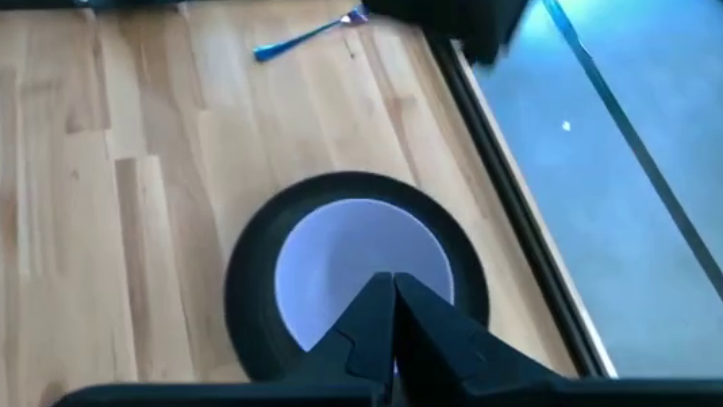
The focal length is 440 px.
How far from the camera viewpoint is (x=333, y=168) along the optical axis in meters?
0.502

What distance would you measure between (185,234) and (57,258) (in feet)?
0.376

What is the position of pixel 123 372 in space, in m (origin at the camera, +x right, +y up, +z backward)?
(-0.205, -0.146, -0.369)

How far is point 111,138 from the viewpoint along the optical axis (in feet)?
1.517

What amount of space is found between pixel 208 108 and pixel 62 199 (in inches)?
6.96

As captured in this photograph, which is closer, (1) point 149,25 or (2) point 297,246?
(2) point 297,246

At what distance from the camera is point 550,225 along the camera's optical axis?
5.375 feet

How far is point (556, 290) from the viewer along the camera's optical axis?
0.472 m

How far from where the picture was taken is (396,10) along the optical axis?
232 mm

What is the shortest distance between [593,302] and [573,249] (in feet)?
0.648

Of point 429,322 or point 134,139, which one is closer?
point 429,322

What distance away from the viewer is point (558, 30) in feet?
7.107

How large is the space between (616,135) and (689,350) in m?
0.902

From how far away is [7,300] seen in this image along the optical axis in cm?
37.4

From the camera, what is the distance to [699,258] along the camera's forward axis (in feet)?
5.634

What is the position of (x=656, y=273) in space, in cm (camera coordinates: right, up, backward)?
(110.1, -26.3, -163.7)

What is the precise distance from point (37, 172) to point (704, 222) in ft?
7.229

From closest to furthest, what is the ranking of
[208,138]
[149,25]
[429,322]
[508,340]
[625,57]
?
[429,322]
[508,340]
[208,138]
[149,25]
[625,57]

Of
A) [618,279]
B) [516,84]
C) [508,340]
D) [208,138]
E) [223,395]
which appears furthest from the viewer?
[516,84]

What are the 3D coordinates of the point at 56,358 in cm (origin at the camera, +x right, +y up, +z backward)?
(-26.1, -13.3, -36.3)

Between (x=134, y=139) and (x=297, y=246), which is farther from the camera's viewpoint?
(x=134, y=139)

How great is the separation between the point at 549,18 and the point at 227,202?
222.6 cm

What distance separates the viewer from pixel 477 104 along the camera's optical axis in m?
0.570
